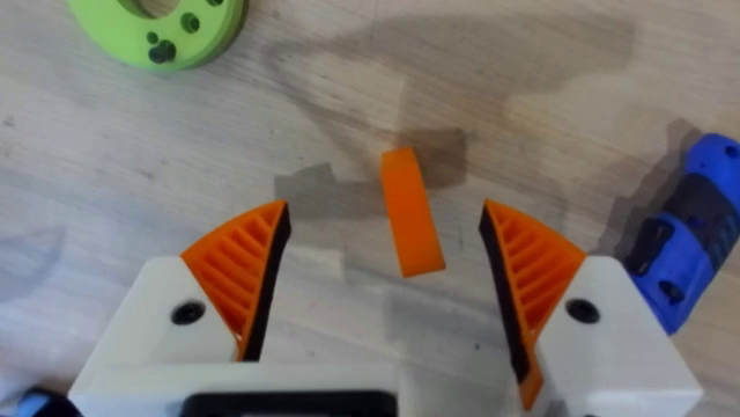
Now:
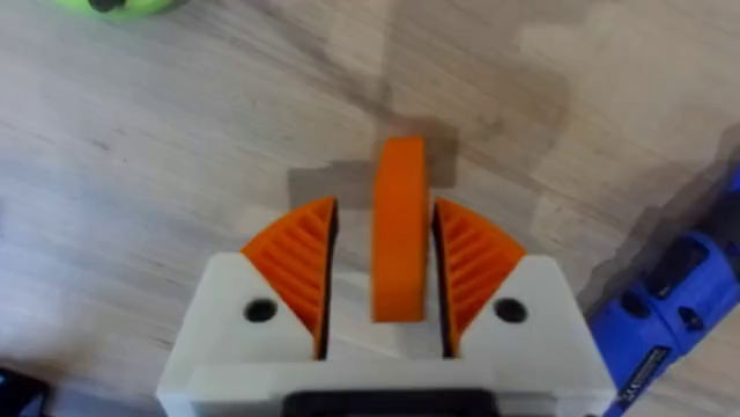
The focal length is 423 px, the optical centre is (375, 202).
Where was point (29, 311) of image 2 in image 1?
[77, 332]
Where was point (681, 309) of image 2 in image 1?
[661, 283]
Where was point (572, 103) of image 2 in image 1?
[534, 112]
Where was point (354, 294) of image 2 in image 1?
[364, 299]
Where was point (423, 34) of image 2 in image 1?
[404, 65]
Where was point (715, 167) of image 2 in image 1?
[669, 158]
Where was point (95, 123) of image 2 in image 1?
[144, 156]
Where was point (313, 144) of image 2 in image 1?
[321, 161]
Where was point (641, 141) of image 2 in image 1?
[599, 140]
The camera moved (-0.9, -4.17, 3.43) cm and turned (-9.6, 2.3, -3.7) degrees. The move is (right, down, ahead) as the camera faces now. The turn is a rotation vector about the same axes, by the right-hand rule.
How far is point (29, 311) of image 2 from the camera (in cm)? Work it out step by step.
In image 1: (77, 332)
Lens distortion: small
Corrected for the turn = (77, 332) rotated by (9.6, -2.3, 3.7) degrees = (56, 241)
Disparity in y = 241 − 311 = -70 px
Pixels from centre = 241 − 202 = 39 px
Depth = (focal length × move down − pixels from centre × move ahead) / disparity = (423 × (-4.17) − 39 × 3.43) / (-70) = (-1763.91 − 133.77) / (-70) = -1897.68 / (-70) = 27.1 cm
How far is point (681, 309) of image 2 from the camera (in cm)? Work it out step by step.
In image 1: (661, 283)
Lens distortion: small
Corrected for the turn = (661, 283) rotated by (9.6, -2.3, 3.7) degrees = (628, 227)
Disparity in y = 227 − 309 = -82 px
Pixels from centre = 227 − 202 = 25 px
Depth = (focal length × move down − pixels from centre × move ahead) / disparity = (423 × (-4.17) − 25 × 3.43) / (-82) = (-1763.91 − 85.75) / (-82) = -1849.66 / (-82) = 22.6 cm
